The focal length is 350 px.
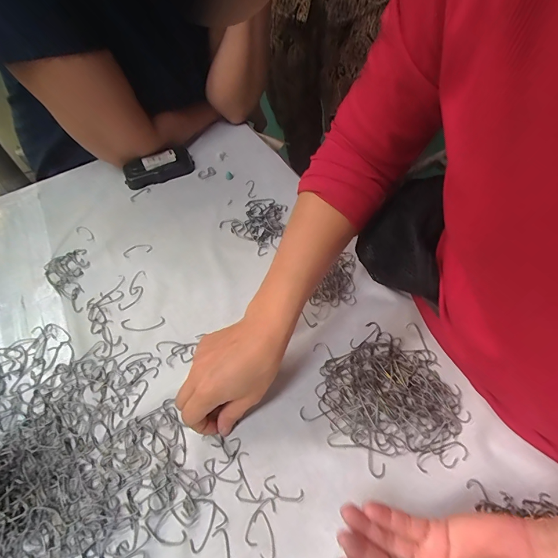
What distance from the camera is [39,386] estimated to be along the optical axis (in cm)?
37.5

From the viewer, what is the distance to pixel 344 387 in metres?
0.350

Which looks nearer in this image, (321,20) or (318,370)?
(318,370)

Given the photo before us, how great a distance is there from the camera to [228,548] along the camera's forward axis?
0.936ft

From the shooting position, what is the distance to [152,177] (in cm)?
54.6

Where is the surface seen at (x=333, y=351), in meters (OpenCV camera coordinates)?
(0.059, 0.078, 0.372)

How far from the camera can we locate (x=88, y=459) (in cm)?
33.0

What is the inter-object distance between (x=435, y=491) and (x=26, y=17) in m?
0.560

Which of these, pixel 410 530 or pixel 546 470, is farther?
pixel 546 470

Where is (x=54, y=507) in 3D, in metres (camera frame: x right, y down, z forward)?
(-0.199, 0.202, 0.309)

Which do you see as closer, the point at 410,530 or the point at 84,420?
the point at 410,530

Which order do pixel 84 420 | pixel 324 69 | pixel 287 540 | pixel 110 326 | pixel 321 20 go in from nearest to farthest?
1. pixel 287 540
2. pixel 84 420
3. pixel 110 326
4. pixel 321 20
5. pixel 324 69

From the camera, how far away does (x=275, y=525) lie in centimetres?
29.2

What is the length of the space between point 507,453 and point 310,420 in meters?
0.176

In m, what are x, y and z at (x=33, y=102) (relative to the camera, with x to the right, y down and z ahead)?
(-0.388, -0.278, 0.550)

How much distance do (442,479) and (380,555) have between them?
0.313 ft

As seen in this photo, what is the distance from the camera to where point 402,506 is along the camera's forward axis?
0.958 ft

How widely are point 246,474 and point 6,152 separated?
6.191 ft

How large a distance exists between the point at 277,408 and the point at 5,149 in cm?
187.9

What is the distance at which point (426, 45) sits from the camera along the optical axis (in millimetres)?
210

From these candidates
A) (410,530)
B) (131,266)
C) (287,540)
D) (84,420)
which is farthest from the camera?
(131,266)

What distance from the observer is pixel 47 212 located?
51.6cm

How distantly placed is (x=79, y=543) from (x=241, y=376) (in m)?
0.198
